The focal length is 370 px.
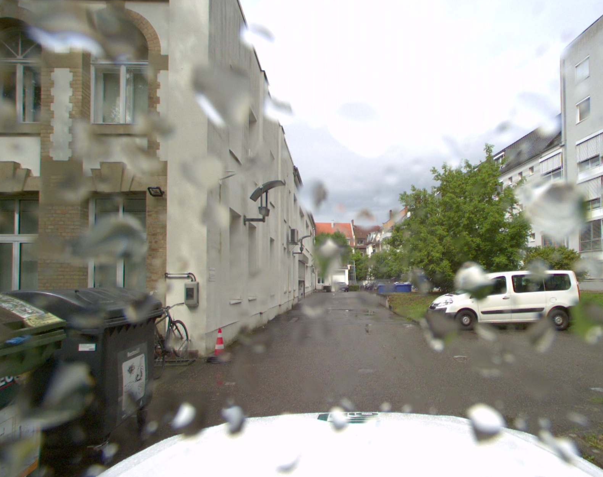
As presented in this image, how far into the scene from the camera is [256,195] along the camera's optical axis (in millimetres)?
10962

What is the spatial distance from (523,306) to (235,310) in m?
8.88

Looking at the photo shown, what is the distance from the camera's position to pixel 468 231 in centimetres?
1972

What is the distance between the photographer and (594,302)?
51.8ft

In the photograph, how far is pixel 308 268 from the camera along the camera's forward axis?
3999 cm

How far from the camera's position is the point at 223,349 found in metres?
6.97

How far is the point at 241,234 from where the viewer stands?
34.1ft

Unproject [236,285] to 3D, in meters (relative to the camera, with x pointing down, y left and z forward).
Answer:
(1.28, 1.72, 10.24)

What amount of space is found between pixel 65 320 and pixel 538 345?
8885 millimetres

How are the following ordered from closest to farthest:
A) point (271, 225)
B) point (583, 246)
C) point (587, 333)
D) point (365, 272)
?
point (587, 333) → point (271, 225) → point (583, 246) → point (365, 272)

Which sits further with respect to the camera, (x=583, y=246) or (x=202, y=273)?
(x=583, y=246)

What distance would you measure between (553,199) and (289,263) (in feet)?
79.6

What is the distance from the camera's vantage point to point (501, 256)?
1786cm

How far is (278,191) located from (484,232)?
10536 millimetres

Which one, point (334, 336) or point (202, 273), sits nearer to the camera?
point (202, 273)

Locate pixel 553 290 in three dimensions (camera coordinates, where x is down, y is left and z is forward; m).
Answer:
(1.61, -8.09, 10.99)

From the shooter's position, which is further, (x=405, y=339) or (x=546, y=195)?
(x=546, y=195)

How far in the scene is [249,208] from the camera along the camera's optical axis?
11.4 meters

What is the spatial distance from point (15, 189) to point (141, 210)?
7.50 feet

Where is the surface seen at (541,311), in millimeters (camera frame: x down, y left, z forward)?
(2307, -7682, 10918)

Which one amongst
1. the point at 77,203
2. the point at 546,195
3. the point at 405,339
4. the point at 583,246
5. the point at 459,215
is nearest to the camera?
the point at 77,203

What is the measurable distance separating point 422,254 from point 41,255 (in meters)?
15.9

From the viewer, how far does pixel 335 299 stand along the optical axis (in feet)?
103
